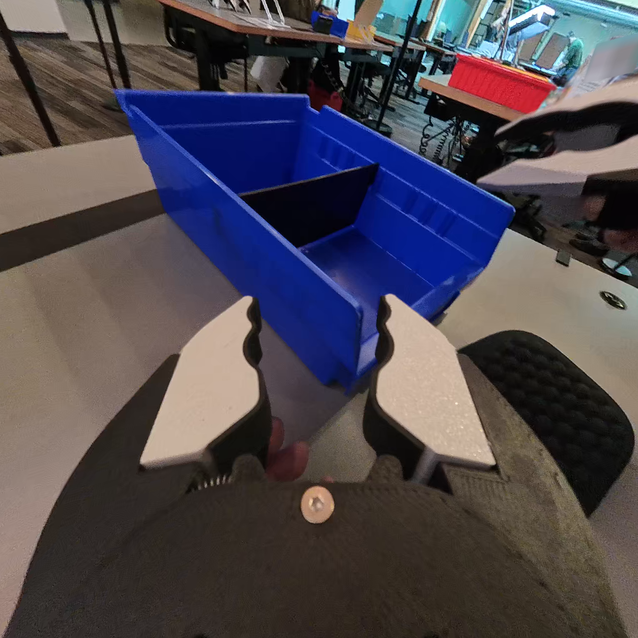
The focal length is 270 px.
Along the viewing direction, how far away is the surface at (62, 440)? 15.0 cm.
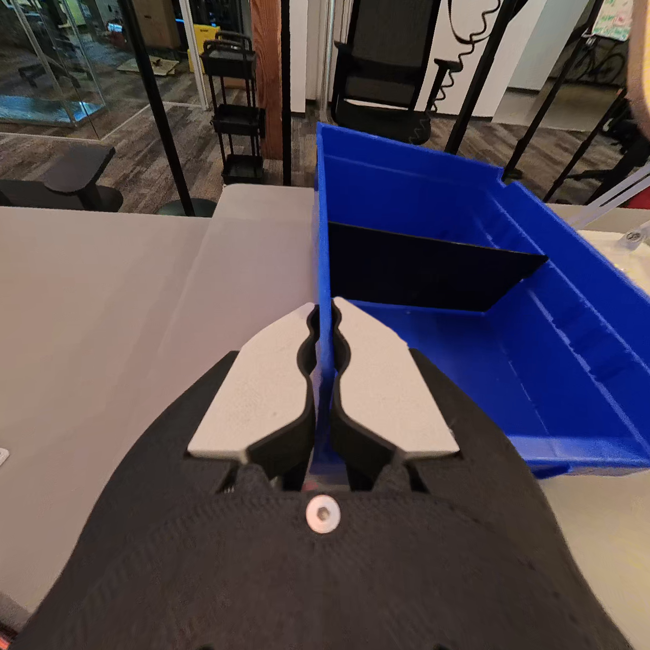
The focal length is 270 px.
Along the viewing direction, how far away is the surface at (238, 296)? 28.2 cm.
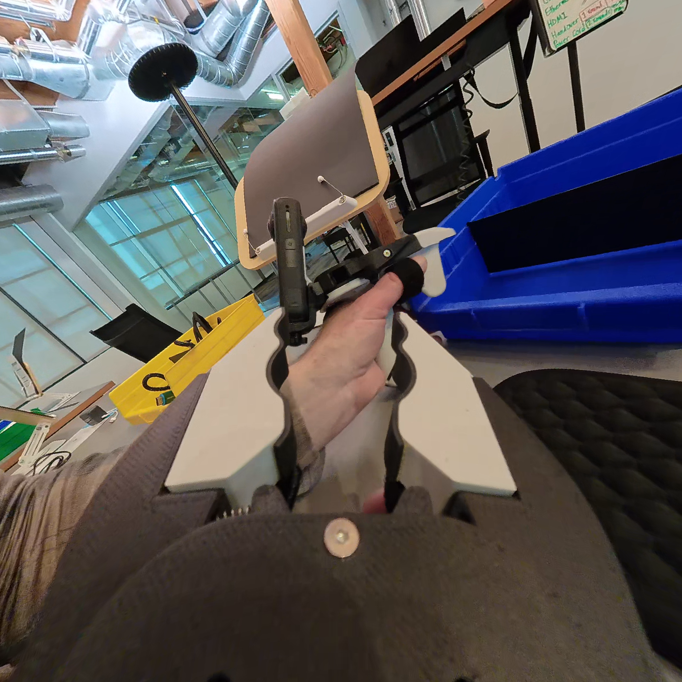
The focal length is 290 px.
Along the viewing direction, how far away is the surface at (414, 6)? 307.5 cm.
